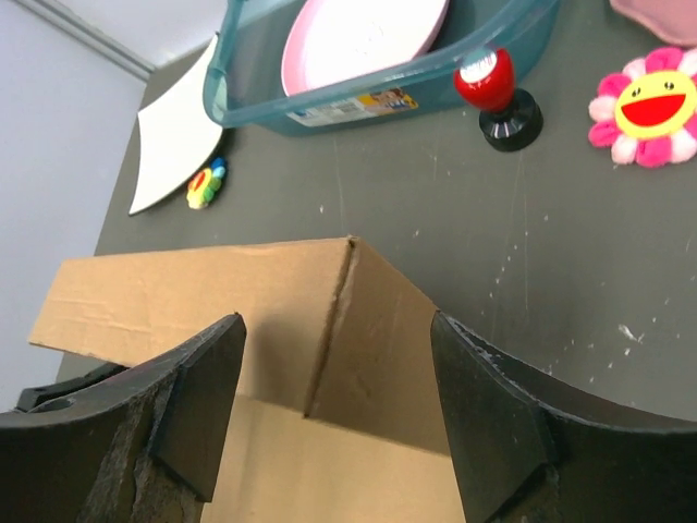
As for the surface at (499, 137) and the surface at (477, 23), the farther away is the surface at (477, 23).
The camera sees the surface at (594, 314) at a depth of 25.3 centimeters.
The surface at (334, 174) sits 41.9 centimeters from the camera.
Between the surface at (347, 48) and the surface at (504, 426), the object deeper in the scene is the surface at (347, 48).
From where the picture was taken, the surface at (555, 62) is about 31.0 centimeters away.
